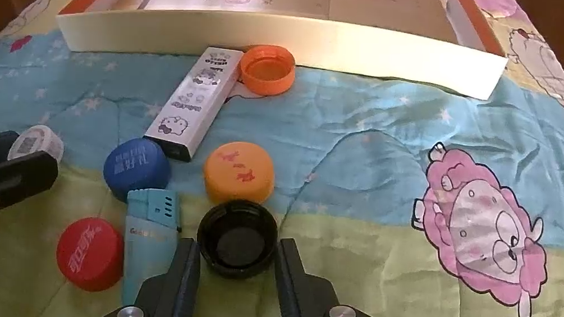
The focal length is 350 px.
the light blue lighter @ (149, 233) → the blue cap @ (137, 166) length	32 mm
the open orange cap @ (267, 68) real width	31 mm
breadth of the black cap @ (238, 238)	29 mm
the pink cartoon sheep @ (479, 230) → the open orange cap @ (267, 68) length	139 mm
sensor-to-long white box @ (197, 104) distance	172 mm
the quilt @ (386, 123) z-depth	168 mm
